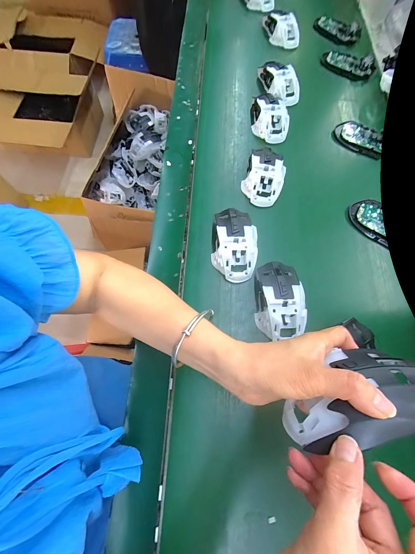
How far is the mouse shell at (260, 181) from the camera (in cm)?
41.0
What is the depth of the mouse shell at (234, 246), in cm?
35.9
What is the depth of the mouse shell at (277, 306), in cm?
33.0
